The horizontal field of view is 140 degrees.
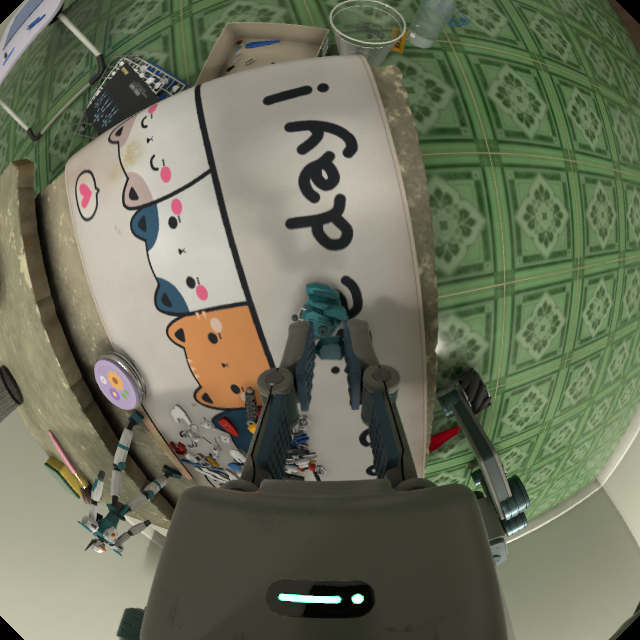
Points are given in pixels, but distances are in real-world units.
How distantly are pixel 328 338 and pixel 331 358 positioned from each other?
0.038 ft

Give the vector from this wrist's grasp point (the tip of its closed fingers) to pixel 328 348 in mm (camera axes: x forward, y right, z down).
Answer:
(10, 0, -2)

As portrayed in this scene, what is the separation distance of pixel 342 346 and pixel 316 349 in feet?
0.048

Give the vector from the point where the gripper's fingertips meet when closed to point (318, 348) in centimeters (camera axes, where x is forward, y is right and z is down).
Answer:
(1.1, -0.6, -0.2)

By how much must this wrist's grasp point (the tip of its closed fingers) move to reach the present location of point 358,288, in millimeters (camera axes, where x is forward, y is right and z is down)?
(57, 24, -41)

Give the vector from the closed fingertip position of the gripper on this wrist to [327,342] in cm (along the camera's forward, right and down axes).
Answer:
(1.0, -0.1, -0.5)

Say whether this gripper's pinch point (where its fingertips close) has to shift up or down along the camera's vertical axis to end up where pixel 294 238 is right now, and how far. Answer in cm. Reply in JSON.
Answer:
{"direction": "up", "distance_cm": 7.6}

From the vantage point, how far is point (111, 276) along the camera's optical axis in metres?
0.193

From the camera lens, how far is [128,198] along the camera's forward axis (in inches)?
6.60

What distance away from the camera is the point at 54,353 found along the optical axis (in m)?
0.188

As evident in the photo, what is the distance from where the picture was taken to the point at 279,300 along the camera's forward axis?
0.198 m

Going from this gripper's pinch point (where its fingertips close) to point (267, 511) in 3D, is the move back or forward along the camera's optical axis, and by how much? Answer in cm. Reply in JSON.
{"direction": "back", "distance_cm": 9.1}

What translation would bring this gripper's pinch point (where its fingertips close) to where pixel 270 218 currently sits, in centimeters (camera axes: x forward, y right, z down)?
(4.0, -4.0, -9.0)

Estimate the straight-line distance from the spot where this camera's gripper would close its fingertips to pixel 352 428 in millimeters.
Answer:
142

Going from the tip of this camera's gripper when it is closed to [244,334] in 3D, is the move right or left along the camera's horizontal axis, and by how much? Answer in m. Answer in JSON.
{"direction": "left", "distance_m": 0.067}

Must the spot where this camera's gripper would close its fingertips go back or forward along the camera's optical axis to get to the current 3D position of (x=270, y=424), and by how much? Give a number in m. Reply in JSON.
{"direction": "back", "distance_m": 0.053}

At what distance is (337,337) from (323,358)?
0.014m

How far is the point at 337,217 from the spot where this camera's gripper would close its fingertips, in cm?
9.8

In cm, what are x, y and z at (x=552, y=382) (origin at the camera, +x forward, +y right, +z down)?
(60.2, 75.8, 20.4)

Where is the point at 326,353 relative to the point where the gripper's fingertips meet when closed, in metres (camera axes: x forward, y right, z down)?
(0.011, -0.001, 0.001)
